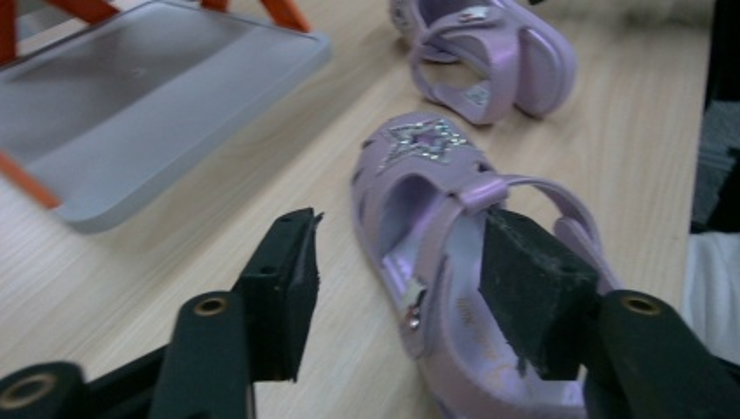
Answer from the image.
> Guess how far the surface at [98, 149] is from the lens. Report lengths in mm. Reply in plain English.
Estimated at 250 millimetres.
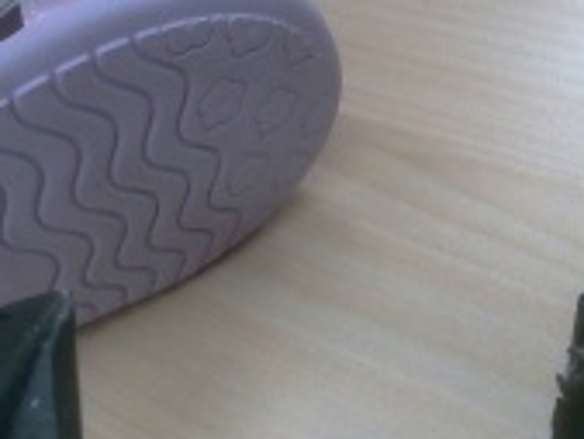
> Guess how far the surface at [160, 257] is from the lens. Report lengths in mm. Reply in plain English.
Estimated at 159 millimetres.
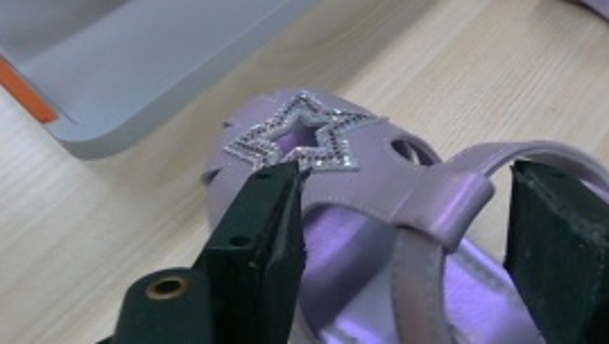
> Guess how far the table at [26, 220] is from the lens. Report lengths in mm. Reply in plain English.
Estimated at 214 millimetres.
